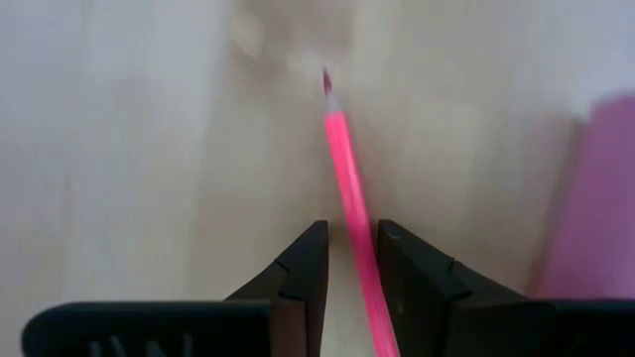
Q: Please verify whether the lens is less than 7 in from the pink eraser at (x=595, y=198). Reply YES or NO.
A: YES
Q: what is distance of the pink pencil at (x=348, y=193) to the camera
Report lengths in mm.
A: 107 mm
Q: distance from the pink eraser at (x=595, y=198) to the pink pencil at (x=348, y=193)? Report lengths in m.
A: 0.079 m
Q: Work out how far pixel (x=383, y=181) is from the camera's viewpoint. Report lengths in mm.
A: 108 mm
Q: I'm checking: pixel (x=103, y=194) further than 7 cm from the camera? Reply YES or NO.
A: YES
